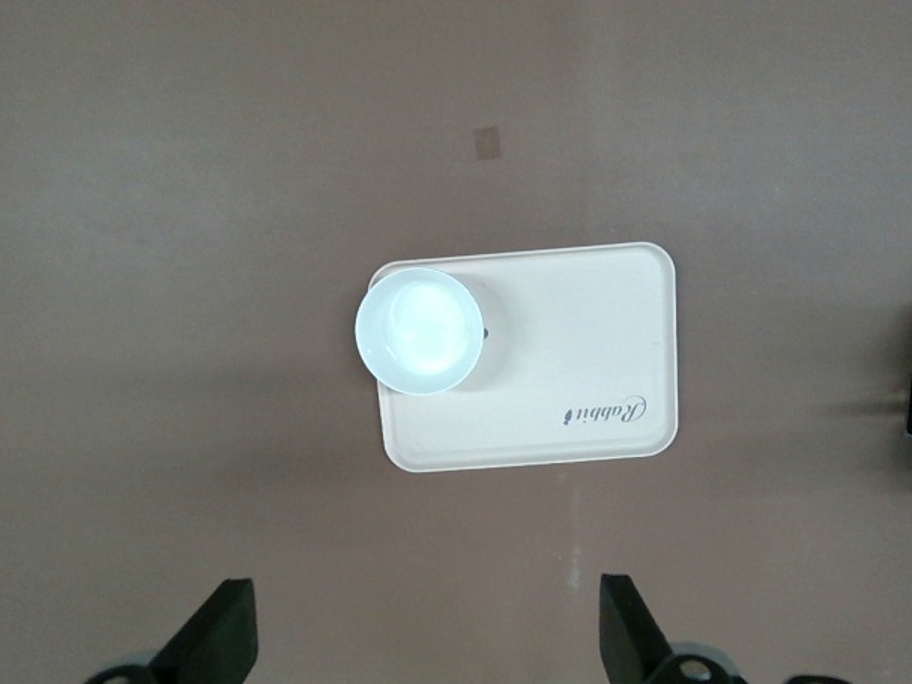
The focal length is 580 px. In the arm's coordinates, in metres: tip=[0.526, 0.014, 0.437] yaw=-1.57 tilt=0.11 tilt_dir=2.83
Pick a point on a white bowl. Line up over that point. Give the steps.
White bowl: pixel (418, 319)
Spot straight below the gripper: (471, 350)
Offset right in the image ≈ -0.053 m
Offset up in the image ≈ 0.028 m
Image right, in the arm's axes = (cos(yaw), sin(yaw)) = (cos(-1.57), sin(-1.57)) = (0.001, -1.000)
Image up, in the arm's axes = (-sin(yaw), cos(yaw)) = (1.000, 0.001)
Move = offset right × image right + offset up × image up = -0.053 × (0.001, -1.000) + 0.028 × (1.000, 0.001) = (0.028, 0.053) m
Goal = tip + move = (0.526, 0.014) + (0.028, 0.053) = (0.554, 0.067) m
Distance to move = √(0.028² + 0.053²) = 0.060 m
Lined up to begin with (within 0.02 m)? 0.060 ≥ 0.02, so no
